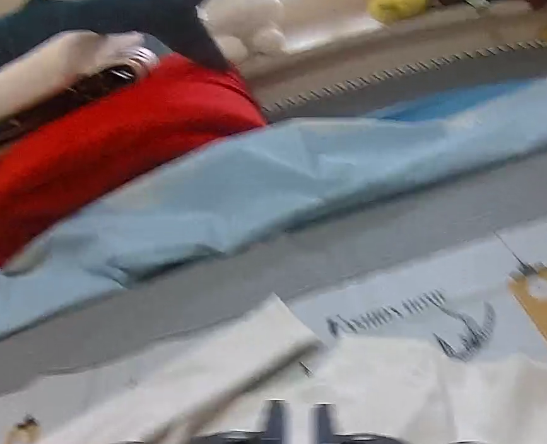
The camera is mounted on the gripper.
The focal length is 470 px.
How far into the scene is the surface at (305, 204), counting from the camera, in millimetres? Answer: ~663 millimetres
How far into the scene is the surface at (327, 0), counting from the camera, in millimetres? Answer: ~1831 millimetres
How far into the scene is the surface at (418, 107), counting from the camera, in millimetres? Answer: ~909 millimetres
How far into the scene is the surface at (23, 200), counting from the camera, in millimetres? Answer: ~753 millimetres
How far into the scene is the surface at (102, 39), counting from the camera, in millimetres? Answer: ~874 millimetres
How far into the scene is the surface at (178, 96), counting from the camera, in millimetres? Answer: ~776 millimetres
